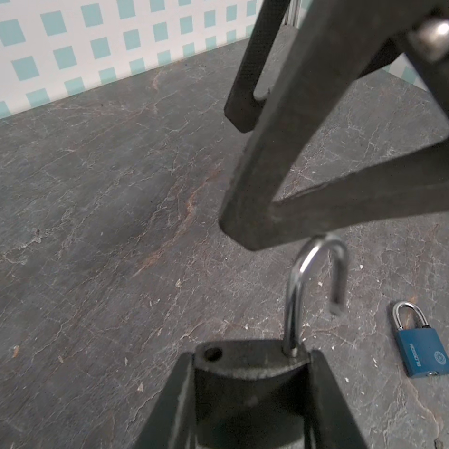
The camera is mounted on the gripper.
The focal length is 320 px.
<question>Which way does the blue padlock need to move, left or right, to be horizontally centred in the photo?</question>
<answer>left</answer>
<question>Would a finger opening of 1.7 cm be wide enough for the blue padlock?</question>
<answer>nope</answer>
